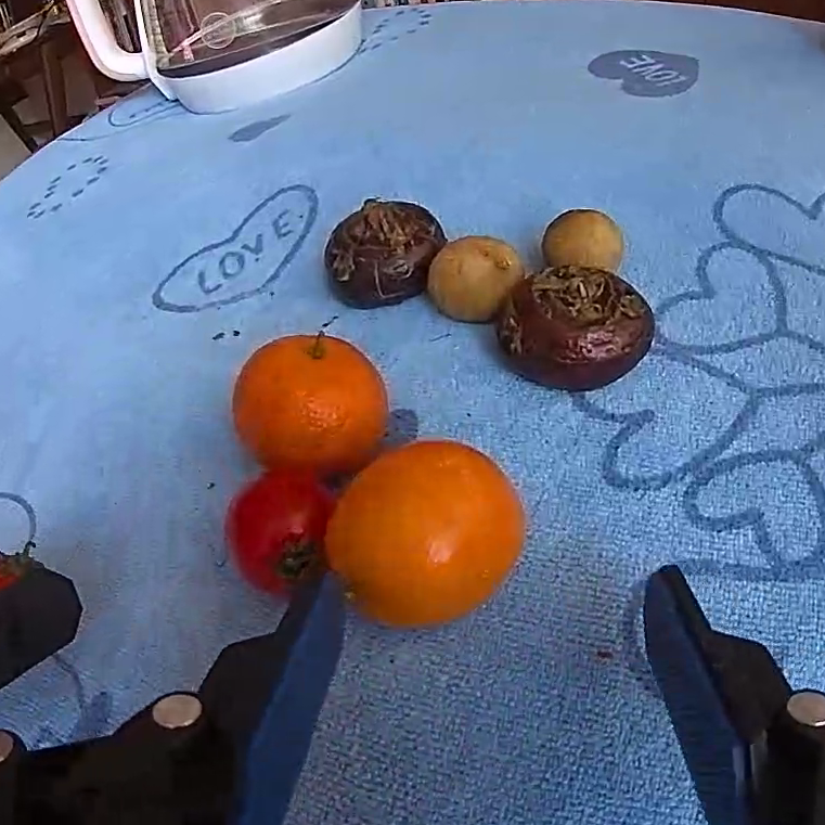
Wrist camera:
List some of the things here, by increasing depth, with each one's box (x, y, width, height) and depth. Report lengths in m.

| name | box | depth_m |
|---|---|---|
| orange fruit | [325, 440, 201, 187] | 0.126 |
| red tomato | [225, 470, 110, 124] | 0.138 |
| orange fruit | [232, 334, 156, 140] | 0.152 |
| brown water chestnut | [497, 265, 158, 125] | 0.171 |
| brown water chestnut | [324, 199, 123, 110] | 0.206 |

